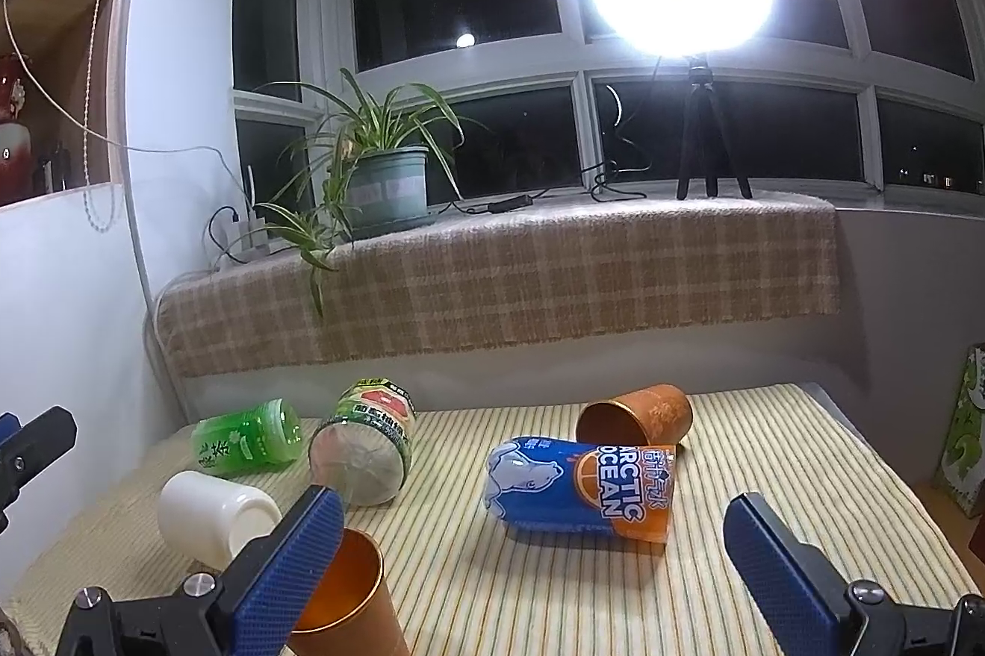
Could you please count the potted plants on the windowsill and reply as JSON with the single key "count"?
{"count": 1}
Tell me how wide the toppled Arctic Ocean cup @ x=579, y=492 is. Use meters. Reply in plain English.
0.063 meters wide.
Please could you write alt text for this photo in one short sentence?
A gripper faces a table scattered with colorful containers, below a windowsill with a plant and a bright lamp at night.
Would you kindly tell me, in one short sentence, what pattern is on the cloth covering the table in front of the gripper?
The table cloth has thin stripes.
